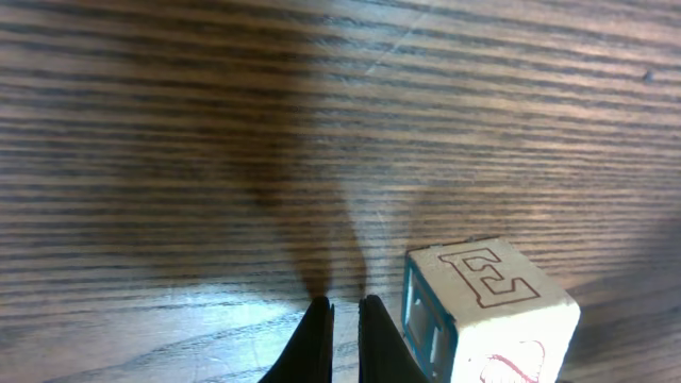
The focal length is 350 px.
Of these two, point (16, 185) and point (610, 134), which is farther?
point (610, 134)

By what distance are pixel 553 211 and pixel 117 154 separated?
116mm

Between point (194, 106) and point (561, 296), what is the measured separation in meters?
0.092

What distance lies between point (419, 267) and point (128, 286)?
74mm

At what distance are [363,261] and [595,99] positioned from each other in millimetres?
75

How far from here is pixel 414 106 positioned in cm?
8.0

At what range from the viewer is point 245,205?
82 millimetres

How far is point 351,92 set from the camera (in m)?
0.076

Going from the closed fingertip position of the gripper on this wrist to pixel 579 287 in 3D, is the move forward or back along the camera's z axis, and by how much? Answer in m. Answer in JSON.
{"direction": "forward", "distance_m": 0.027}

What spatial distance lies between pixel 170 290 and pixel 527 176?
10.0cm

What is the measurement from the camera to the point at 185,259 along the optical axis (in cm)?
8.5

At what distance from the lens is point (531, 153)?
3.66 inches

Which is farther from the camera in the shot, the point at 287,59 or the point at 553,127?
the point at 553,127

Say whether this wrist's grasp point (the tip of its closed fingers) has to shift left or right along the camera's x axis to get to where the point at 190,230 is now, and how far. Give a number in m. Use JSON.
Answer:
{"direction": "left", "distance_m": 0.035}

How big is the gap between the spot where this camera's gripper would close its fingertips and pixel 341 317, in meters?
0.010

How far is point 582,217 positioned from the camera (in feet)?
0.353

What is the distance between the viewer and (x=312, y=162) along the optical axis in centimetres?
8.1

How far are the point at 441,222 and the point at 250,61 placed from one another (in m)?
0.064

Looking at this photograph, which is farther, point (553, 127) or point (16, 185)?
point (553, 127)

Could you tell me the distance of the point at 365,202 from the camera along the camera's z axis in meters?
0.088

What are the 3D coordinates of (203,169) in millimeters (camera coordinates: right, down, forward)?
(-30, -5, 76)

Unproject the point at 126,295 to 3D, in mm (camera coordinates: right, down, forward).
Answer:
(-54, 26, 85)

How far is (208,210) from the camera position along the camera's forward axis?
3.16 inches

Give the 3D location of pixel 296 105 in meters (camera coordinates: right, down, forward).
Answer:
(-0.010, -0.019, 0.074)

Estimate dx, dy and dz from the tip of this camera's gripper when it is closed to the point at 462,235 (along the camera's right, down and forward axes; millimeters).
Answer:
(36, -21, 5)
